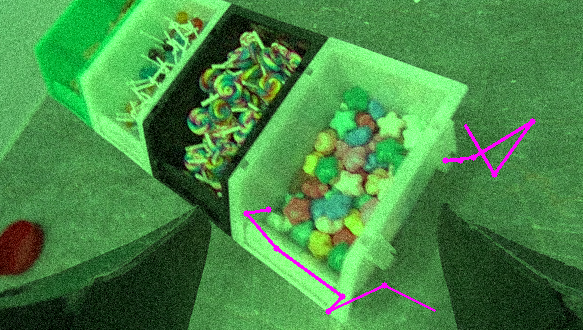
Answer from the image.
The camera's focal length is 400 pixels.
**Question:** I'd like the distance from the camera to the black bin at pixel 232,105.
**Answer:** Around 0.407 meters.

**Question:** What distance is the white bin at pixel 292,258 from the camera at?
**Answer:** The white bin at pixel 292,258 sits about 0.300 meters away.

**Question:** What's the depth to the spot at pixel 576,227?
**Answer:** Approximately 0.265 meters.

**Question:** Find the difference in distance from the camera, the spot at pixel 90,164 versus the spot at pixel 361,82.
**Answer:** The spot at pixel 90,164 is 0.170 meters farther back.

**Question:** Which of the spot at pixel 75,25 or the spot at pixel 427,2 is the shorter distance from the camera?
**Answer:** Closer: the spot at pixel 427,2

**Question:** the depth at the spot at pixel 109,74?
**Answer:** 0.451 meters or so.

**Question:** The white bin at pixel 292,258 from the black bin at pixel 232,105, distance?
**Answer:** Around 0.178 meters.

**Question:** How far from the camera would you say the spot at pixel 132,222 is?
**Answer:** Maybe 0.441 meters.

